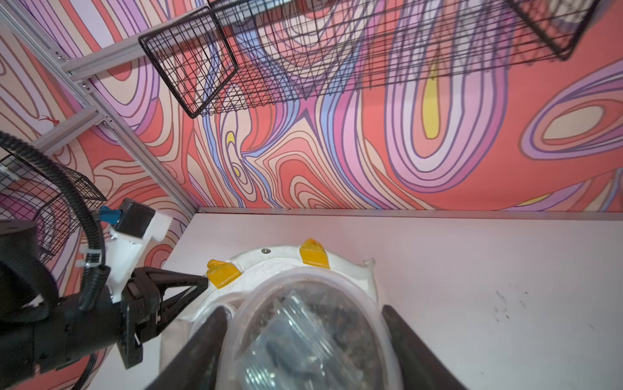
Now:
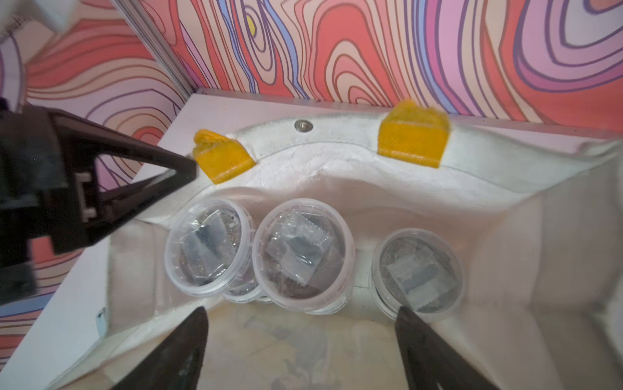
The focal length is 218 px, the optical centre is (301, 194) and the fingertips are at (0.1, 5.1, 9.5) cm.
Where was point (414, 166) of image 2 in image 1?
[320, 268]
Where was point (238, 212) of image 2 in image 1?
[230, 310]
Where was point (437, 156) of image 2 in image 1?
[327, 264]
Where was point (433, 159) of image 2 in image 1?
[326, 265]
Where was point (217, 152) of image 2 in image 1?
[220, 271]
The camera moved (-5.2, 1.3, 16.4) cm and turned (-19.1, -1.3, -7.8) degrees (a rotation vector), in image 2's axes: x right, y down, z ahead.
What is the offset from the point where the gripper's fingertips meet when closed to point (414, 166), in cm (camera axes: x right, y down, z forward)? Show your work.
In image 1: (320, 268)
Lens distortion: small
With the camera's turn undone = (320, 268) rotated by (19.1, 1.3, 7.8) degrees = (319, 195)
Shift in x = 319 - 414 = -95 px
Pixels from centre = 319 - 301 = 18 px
Depth = (focal length × move right - pixels from centre × move ahead) / shift = (218 × (-5.2) - 18 × 16.4) / (-95) = (-1133.6 - 295.2) / (-95) = -1428.8 / (-95) = 15.0 cm
Right of the camera = (x - centre x) × depth / focal length = (414 - 301) × 15.0 / 218 = 7.8 cm
Down from the camera = (y - centre y) × depth / focal length = (166 - 194) × 15.0 / 218 = -1.9 cm
From the fingertips = (right, down, depth) - fingertips = (7.8, -1.9, 15.0) - (0.1, 5.1, 9.5) = (7.7, -7.0, 5.5) cm
Between the fingers? no
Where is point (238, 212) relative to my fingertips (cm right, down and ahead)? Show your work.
In image 1: (230, 310)
Lens distortion: small
With the camera's turn undone = (230, 310) rotated by (19.1, 1.3, 7.8) degrees = (233, 219)
Shift in y = 219 - 212 = 7 px, too small to triangulate
Depth ≈ 16.6 cm
Right of the camera ≈ -4.8 cm
Down from the camera ≈ 1.2 cm
From the fingertips = (right, down, depth) - fingertips = (-4.8, 1.2, 16.6) - (0.1, 5.1, 9.5) = (-4.9, -3.9, 7.1) cm
Between the fingers? no
